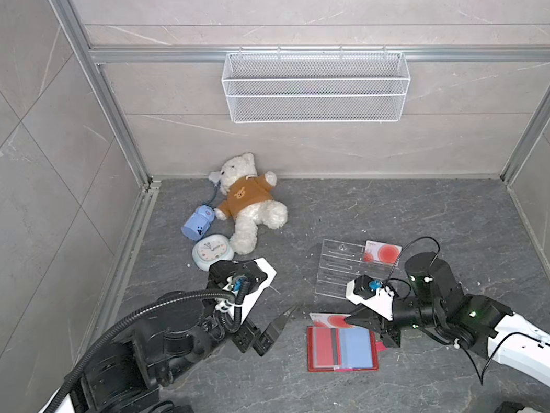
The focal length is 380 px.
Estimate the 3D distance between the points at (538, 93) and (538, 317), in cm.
59.4
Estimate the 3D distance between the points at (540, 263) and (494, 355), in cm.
66.7
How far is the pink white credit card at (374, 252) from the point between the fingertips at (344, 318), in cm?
24.2
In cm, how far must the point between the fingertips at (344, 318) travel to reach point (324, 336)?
18.3
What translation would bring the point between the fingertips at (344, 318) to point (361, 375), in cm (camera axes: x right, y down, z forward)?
4.7, 15.5, 10.6
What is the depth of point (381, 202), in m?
1.17
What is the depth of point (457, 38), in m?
0.92
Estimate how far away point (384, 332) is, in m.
0.65
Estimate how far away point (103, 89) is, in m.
0.99
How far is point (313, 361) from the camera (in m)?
0.86
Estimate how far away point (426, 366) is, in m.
0.86
